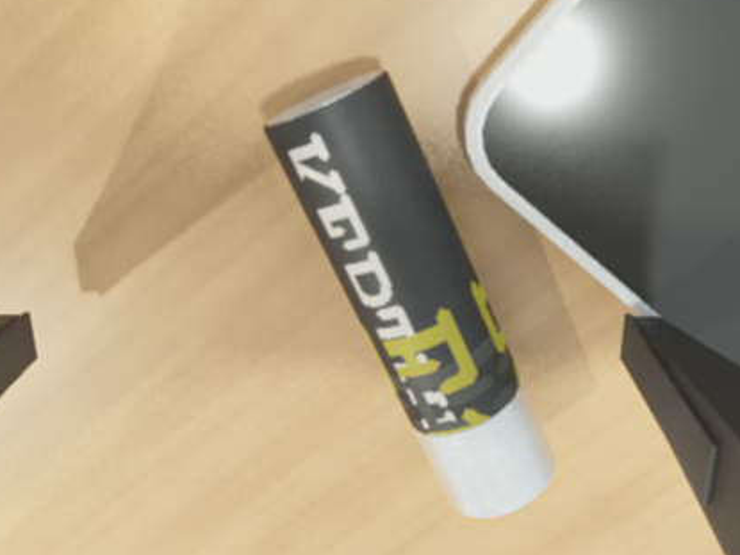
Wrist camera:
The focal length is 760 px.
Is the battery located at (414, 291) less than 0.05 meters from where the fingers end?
yep

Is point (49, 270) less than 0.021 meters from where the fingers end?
nope

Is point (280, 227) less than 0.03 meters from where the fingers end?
yep

